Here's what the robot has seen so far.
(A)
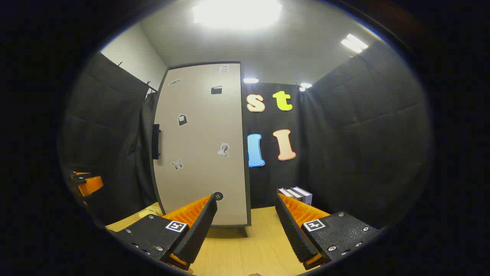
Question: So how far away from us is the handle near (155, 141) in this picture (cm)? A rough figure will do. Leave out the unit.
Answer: 38

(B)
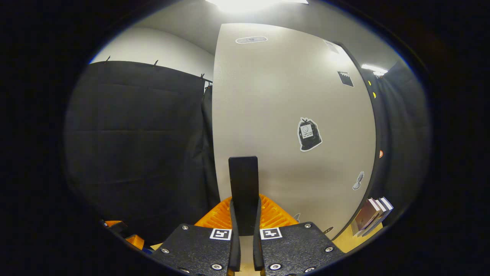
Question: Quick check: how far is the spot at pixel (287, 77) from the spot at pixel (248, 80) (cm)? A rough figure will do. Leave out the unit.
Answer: 7

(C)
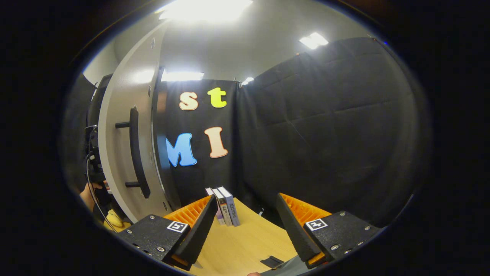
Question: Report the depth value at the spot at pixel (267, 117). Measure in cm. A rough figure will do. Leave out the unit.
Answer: 94

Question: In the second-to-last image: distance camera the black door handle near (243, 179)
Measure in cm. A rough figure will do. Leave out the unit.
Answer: 13

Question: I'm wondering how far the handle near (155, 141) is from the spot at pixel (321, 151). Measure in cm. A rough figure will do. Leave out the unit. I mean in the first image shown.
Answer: 90

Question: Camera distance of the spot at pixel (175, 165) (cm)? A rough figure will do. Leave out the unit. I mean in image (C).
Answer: 85

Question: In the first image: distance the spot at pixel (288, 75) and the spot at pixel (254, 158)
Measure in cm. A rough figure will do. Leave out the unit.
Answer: 244

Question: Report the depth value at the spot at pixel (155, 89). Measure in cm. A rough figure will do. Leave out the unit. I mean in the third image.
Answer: 35

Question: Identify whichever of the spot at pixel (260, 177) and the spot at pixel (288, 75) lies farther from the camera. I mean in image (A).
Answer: spot at pixel (288, 75)

